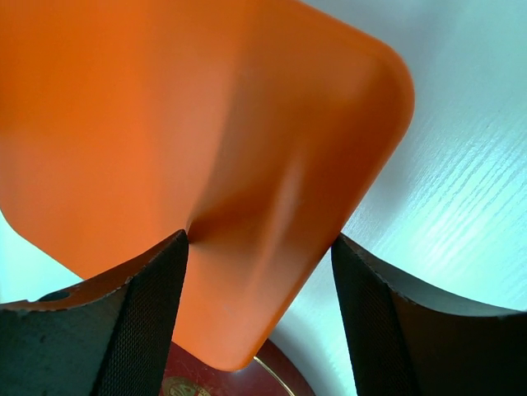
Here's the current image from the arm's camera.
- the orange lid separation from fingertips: 2.1 inches
